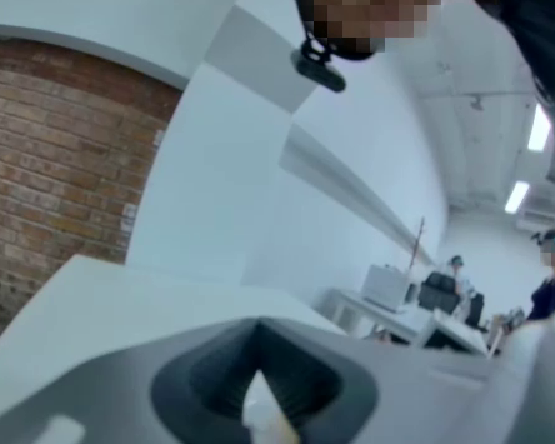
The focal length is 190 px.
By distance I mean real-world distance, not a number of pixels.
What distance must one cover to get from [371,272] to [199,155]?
1250 millimetres

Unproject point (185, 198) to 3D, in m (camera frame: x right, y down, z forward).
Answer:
(-0.271, -0.072, 0.517)

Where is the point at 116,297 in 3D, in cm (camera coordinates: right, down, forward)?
(-33.4, 16.0, 29.8)

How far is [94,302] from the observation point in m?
0.245

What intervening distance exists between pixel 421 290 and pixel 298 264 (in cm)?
162.3

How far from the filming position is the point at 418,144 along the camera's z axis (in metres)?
1.833

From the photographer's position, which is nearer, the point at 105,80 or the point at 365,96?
the point at 105,80

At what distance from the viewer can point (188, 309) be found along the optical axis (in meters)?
0.388

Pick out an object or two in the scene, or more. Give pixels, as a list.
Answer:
- brick wall (5, 155)

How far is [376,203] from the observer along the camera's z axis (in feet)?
4.661

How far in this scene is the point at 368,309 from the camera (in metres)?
1.001

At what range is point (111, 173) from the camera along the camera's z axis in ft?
1.657

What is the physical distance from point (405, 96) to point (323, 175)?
1.533 metres

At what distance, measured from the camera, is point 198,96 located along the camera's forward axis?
1.591ft

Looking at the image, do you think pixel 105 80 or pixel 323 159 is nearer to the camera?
pixel 105 80

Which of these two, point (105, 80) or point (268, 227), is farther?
point (268, 227)

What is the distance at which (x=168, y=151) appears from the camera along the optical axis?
1.532ft

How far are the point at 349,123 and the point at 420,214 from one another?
5.966ft
